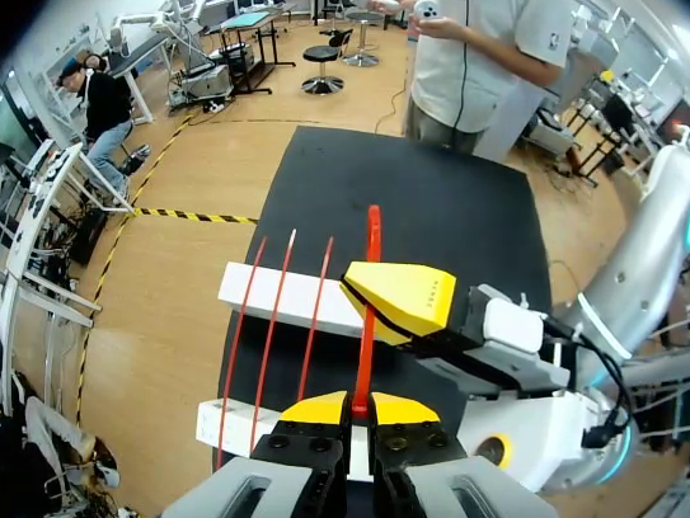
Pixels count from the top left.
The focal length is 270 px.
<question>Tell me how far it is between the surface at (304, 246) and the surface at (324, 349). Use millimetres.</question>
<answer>205mm.</answer>
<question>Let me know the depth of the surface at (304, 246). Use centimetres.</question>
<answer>53.4cm.</answer>
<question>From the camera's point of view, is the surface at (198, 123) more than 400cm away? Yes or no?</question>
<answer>No.</answer>
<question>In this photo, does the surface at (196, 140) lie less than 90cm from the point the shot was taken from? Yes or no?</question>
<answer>No.</answer>
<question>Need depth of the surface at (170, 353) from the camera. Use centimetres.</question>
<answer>113.6cm.</answer>
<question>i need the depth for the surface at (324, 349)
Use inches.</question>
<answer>17.9in.</answer>
